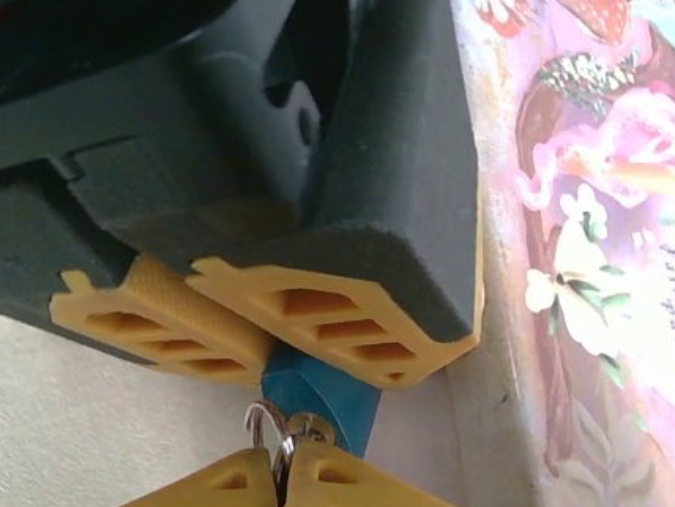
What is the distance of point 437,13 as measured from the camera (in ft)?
0.258

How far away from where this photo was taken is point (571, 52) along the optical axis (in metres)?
0.146

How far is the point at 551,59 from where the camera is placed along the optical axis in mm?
141

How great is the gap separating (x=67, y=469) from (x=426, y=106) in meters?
0.123

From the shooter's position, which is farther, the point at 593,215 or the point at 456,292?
the point at 593,215

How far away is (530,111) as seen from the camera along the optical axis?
0.132 meters

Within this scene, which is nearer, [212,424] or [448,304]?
[448,304]

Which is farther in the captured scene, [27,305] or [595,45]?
[595,45]

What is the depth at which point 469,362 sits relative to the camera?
0.394ft

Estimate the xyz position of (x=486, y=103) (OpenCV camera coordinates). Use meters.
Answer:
(0.029, -0.030, 0.125)

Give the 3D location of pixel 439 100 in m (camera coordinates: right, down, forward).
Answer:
(0.011, -0.017, 0.071)

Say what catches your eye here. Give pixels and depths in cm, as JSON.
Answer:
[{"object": "padlock", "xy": [325, 397], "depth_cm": 9.3}, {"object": "key", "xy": [308, 433], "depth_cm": 9.1}]

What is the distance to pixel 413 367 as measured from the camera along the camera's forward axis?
3.57 inches

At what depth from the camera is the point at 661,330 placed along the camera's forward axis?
130mm

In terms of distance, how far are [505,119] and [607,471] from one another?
68mm

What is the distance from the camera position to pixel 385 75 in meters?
0.067

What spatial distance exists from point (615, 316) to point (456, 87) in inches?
2.76
